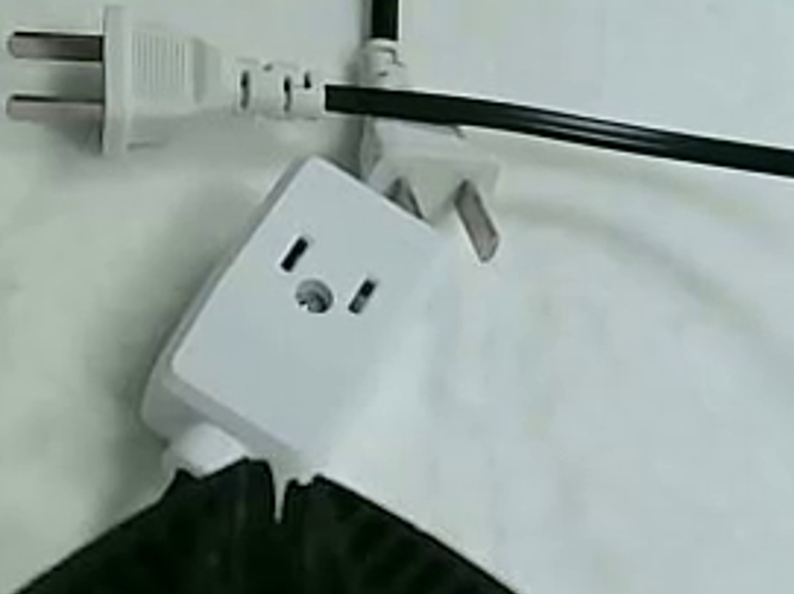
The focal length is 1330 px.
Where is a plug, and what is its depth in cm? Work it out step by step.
Location: (268, 370)
Opposite edges: (206, 286), (371, 387)
Span in the image = sqrt((371 - 206)**2 + (387 - 286)**2) = 193 px
Actual span ~ 3.1 cm
Depth = focal length * actual span / span in the image = 1330 * 3.1 / 193 = 21.4 cm
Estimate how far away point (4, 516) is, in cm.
21.0
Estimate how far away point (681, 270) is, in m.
0.266
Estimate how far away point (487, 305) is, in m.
0.248
